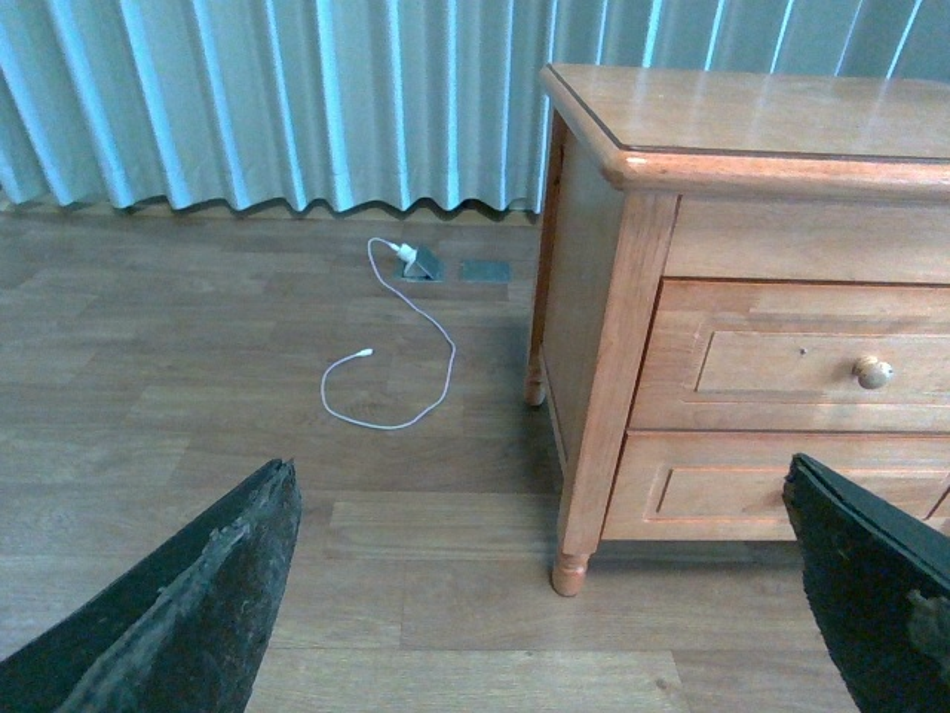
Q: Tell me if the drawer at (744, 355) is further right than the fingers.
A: yep
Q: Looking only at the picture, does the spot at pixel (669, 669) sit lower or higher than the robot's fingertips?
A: lower
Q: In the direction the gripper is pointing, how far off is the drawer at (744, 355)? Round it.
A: approx. 34 cm
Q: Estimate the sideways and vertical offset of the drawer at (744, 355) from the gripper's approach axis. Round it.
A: 21 cm right / 17 cm down
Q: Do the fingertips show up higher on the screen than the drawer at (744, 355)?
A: nope
